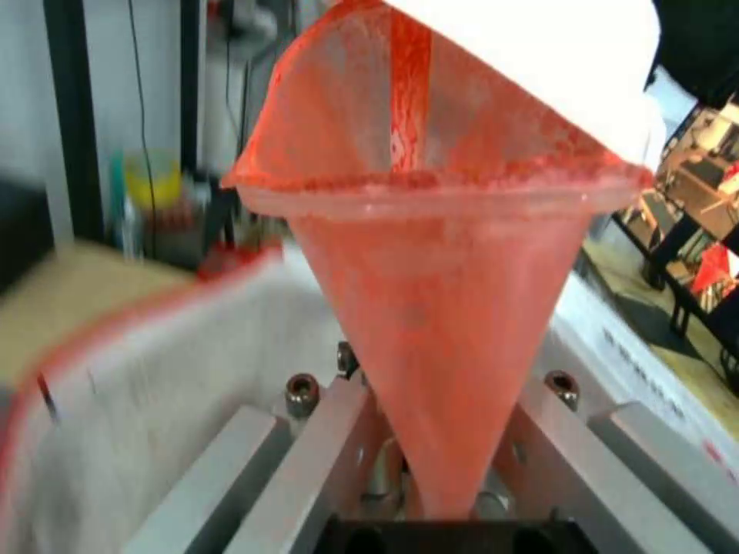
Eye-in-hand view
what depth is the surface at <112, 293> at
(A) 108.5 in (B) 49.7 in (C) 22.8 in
C
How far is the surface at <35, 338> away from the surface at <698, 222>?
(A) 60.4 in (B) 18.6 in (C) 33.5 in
A
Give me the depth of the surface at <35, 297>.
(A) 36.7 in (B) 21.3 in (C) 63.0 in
B
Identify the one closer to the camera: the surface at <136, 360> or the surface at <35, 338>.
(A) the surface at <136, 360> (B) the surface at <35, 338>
A
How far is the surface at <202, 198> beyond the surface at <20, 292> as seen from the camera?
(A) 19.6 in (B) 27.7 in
A
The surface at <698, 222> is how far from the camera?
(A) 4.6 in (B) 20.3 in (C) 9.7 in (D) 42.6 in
D
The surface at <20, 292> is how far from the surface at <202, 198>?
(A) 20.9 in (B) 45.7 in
A
